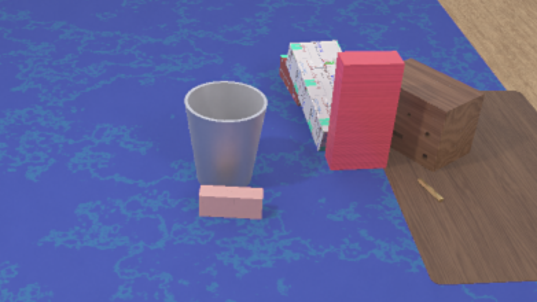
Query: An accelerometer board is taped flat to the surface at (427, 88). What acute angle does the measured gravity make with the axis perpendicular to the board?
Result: 0 deg
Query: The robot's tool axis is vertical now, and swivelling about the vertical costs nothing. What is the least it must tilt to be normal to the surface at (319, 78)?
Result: 16 deg
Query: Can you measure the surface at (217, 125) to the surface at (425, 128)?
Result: 241 millimetres
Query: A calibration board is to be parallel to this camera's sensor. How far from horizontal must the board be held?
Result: 57 deg
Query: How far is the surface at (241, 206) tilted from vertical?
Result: 0 deg
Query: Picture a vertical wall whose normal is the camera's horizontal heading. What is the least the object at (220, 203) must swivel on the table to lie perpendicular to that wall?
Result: 89 deg
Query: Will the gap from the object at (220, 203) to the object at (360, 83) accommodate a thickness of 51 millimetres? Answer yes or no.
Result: yes
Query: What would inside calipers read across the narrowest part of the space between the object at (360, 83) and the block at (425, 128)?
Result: 22 millimetres
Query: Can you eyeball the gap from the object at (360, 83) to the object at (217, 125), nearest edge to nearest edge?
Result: 76 millimetres
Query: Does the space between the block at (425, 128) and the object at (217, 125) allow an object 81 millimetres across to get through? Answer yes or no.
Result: yes
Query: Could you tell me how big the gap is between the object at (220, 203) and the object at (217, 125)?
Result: 20 millimetres
